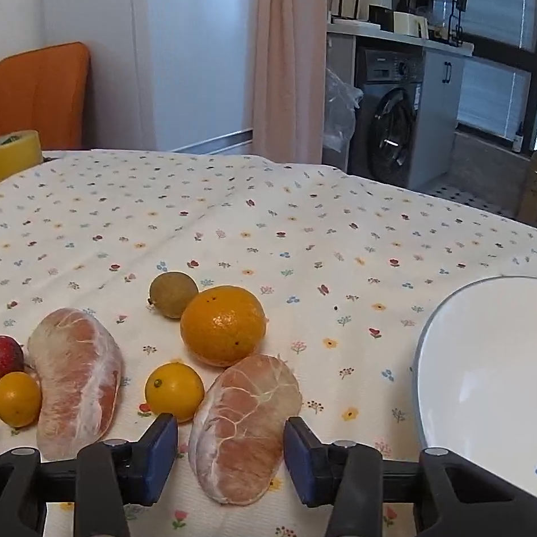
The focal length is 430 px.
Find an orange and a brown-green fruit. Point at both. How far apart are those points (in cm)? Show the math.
Orange: pixel (223, 323), depth: about 19.3 cm
Brown-green fruit: pixel (173, 290), depth: about 22.7 cm
Difference in the image plane: about 3.3 cm
Depth difference = 22.7 - 19.3 = 3.4 cm
Distance = sqrt(difference in the image plane^2 + depth difference^2) = sqrt(3.3^2 + 3.4^2) = 4.7 cm
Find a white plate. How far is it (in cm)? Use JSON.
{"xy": [510, 359], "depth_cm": 18.7}
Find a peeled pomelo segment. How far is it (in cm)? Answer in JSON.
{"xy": [239, 420], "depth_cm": 16.1}
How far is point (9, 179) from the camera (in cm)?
38.6
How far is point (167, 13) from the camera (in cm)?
74.1
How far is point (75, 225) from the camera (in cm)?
33.2
